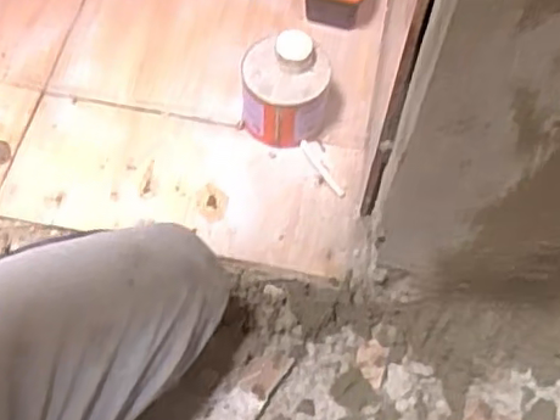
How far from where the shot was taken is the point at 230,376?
0.753 metres

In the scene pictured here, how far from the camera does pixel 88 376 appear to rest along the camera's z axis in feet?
1.801

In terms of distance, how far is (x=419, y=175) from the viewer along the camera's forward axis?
566 mm

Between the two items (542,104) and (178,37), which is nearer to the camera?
(542,104)

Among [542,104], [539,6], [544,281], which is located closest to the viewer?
[539,6]

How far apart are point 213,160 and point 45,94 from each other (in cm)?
23.4

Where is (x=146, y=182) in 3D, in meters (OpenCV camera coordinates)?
(-0.154, -0.033, 0.851)

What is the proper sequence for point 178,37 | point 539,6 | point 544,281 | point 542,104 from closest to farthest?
1. point 539,6
2. point 542,104
3. point 544,281
4. point 178,37

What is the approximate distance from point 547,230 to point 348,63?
482mm

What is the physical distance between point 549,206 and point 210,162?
413mm

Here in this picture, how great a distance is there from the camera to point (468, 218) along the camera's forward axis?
0.608m

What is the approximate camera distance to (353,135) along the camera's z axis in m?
0.893

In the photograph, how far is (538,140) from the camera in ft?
1.631

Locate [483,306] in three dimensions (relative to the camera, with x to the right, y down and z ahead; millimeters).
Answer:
(205, 95, 768)

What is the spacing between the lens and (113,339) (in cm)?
56.7

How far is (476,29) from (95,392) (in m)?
0.368

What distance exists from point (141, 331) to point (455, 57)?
0.315m

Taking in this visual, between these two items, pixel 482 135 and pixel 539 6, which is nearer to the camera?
pixel 539 6

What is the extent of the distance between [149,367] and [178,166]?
321mm

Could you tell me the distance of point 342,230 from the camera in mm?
837

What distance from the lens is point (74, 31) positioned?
3.131 ft

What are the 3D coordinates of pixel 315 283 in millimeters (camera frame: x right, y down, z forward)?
(38, 77, 809)
